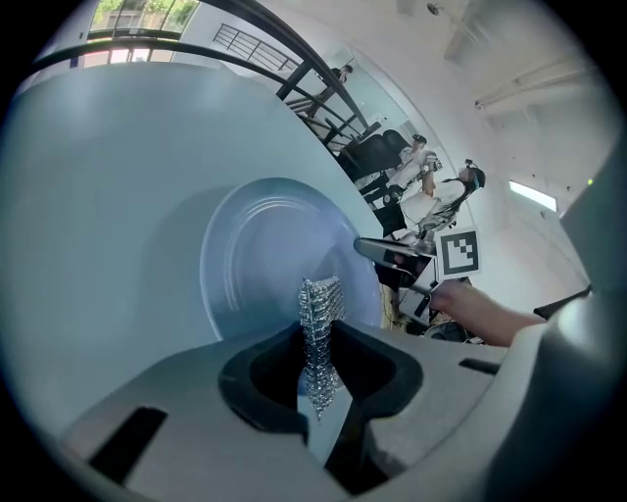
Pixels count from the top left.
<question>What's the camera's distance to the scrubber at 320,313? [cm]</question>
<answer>9.0</answer>
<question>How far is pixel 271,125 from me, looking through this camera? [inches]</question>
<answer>12.0</answer>
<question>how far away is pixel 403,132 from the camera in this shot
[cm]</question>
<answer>348.1</answer>
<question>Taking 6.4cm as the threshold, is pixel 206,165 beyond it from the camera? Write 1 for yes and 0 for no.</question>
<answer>1</answer>
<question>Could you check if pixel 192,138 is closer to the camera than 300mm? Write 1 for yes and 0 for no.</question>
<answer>1</answer>
